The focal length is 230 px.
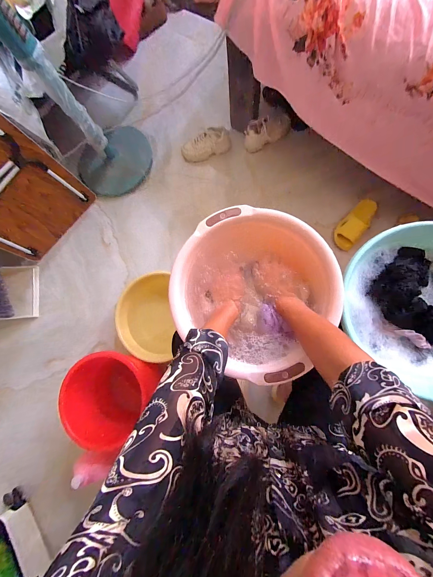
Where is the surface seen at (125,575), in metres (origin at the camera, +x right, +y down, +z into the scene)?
(-0.063, 0.197, 0.158)

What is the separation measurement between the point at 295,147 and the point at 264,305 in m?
0.925

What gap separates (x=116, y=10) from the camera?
1.146 meters

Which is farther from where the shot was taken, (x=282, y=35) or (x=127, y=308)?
(x=127, y=308)

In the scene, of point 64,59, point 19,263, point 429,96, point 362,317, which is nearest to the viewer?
point 362,317

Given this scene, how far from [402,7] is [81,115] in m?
1.078

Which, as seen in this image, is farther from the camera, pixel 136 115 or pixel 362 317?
pixel 136 115

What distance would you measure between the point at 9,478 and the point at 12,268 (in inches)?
48.55

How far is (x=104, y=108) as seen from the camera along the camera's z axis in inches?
45.20

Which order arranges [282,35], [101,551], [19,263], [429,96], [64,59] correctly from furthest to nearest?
[19,263]
[64,59]
[282,35]
[429,96]
[101,551]

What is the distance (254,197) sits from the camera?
1193 mm

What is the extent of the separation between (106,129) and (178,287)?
116.4 centimetres

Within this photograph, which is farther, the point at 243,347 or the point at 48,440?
the point at 48,440

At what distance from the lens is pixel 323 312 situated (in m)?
0.505

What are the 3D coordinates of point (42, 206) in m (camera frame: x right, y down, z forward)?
(-0.841, -0.396, 1.112)

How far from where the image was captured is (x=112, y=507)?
19.6cm

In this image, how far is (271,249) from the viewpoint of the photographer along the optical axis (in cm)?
55.6

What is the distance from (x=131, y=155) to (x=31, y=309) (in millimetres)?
929

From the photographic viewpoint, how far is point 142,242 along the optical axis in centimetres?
116.0

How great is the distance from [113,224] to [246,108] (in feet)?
2.784

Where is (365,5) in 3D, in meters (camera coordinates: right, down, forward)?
(0.365, -0.692, 0.564)

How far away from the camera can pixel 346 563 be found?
0.075 metres

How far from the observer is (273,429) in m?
0.414
